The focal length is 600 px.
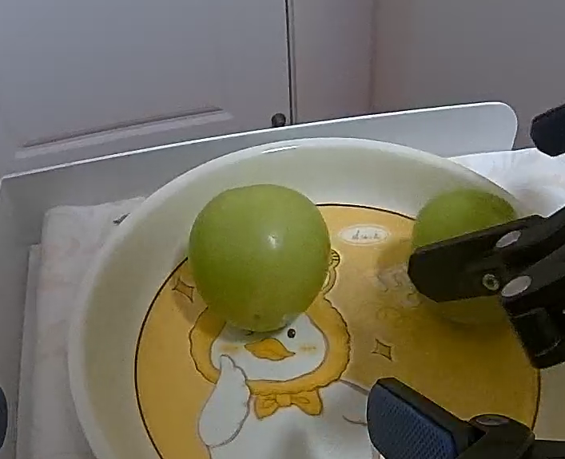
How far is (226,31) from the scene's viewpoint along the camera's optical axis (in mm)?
1137

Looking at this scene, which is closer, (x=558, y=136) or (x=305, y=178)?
(x=558, y=136)

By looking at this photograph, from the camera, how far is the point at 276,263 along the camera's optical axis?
0.208 metres

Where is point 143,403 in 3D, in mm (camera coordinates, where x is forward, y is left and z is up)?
(207, 50, -64)

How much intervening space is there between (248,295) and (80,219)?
0.105 meters

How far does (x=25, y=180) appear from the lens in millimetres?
257

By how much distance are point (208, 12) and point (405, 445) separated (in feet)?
3.601

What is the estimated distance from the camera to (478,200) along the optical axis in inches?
8.47

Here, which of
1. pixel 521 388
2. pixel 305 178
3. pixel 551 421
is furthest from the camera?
pixel 305 178

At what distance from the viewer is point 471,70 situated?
871 millimetres

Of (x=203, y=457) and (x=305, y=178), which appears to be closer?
(x=203, y=457)

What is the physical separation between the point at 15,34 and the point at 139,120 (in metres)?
0.329

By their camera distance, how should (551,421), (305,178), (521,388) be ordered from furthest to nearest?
(305,178) > (521,388) > (551,421)

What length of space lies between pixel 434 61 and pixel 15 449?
3.143ft

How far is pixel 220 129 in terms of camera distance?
4.293ft

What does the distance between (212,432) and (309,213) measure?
0.086 meters

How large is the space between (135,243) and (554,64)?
0.613 metres

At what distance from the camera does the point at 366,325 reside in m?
0.236

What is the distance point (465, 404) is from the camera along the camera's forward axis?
0.210m

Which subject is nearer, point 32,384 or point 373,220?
point 32,384

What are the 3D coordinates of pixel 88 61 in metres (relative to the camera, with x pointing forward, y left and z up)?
(1.104, 0.375, 0.336)

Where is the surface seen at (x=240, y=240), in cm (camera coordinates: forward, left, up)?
(21.0, 1.5, -0.4)

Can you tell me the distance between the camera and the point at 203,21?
111.0 centimetres
